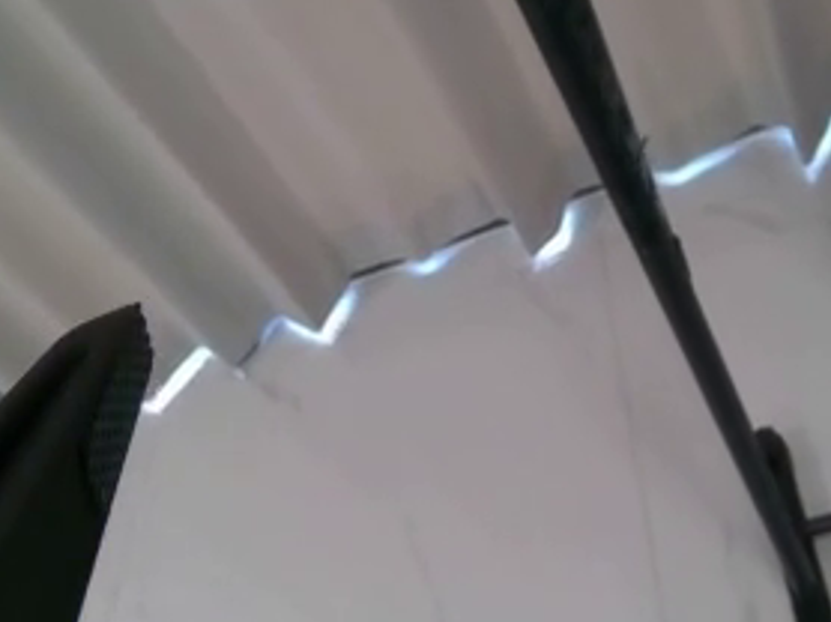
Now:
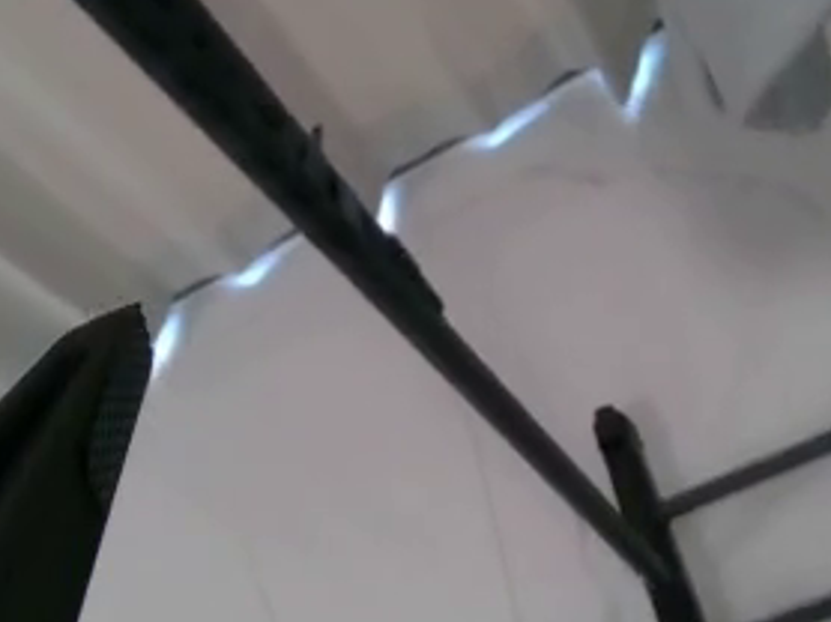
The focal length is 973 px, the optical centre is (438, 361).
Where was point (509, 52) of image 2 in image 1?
[706, 99]
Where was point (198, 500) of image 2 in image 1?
[361, 459]
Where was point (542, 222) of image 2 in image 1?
[715, 257]
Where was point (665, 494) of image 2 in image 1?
[811, 514]
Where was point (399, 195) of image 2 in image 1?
[579, 213]
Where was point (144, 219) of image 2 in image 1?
[346, 201]
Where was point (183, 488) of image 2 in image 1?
[347, 447]
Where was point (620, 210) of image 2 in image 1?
[791, 257]
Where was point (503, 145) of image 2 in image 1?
[687, 182]
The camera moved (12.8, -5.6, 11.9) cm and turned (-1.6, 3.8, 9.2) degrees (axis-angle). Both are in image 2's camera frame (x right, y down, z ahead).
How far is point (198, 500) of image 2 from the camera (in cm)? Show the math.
In image 1: (361, 459)
Lens distortion: small
Corrected for the turn = (361, 459) rotated by (1.6, -3.8, -9.2) degrees = (311, 449)
Disparity in x = 311 − 198 = 113 px
Pixels from centre = 311 − 438 = -127 px
Depth = (focal length × move right − pixels from centre × move ahead) / disparity = (973 × 12.8 − (-127) × 11.9) / 113 = (12454.4 − (-1511.3)) / 113 = 13965.7 / 113 = 123.6 cm
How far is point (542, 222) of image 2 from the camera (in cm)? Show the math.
In image 1: (715, 257)
Lens distortion: small
Corrected for the turn = (715, 257) rotated by (1.6, -3.8, -9.2) degrees = (626, 194)
Disparity in x = 626 − 542 = 84 px
Pixels from centre = 626 − 438 = 188 px
Depth = (focal length × move right − pixels from centre × move ahead) / disparity = (973 × 12.8 − 188 × 11.9) / 84 = (12454.4 − 2237.2) / 84 = 10217.2 / 84 = 121.6 cm
